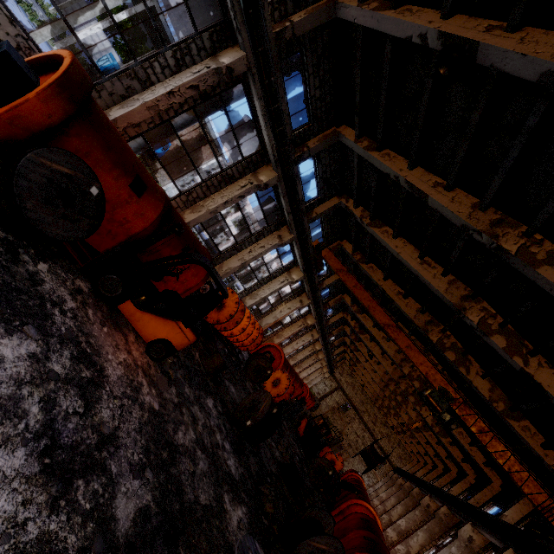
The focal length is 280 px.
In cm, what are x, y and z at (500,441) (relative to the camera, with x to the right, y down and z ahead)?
(985, 726, 1220)

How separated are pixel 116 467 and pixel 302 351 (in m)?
32.4

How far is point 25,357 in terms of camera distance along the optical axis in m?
3.60

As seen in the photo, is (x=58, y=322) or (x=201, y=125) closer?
(x=58, y=322)

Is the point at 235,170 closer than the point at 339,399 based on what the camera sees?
Yes

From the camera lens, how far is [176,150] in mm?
34812

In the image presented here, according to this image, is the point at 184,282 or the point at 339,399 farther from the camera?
the point at 339,399

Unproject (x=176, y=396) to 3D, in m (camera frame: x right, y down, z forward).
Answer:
(-2.48, 2.92, 6.80)

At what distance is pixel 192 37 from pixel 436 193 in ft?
31.2

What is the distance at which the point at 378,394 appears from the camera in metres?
39.0

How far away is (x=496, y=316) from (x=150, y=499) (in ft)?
44.2

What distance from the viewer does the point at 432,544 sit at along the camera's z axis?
17828 mm

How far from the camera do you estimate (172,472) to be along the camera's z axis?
504cm

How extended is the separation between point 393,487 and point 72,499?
4158cm

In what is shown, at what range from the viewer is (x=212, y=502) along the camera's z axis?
573 cm

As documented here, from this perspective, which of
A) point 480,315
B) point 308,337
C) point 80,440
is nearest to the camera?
point 80,440

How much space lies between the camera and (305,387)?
3538 centimetres

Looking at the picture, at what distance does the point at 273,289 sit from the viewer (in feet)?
65.0

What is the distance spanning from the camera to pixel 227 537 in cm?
550

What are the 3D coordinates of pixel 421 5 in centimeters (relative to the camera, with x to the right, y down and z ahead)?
(396, -741, 757)

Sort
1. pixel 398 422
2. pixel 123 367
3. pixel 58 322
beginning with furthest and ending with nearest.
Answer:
pixel 398 422 > pixel 123 367 > pixel 58 322

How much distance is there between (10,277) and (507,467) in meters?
17.7

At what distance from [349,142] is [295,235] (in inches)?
217
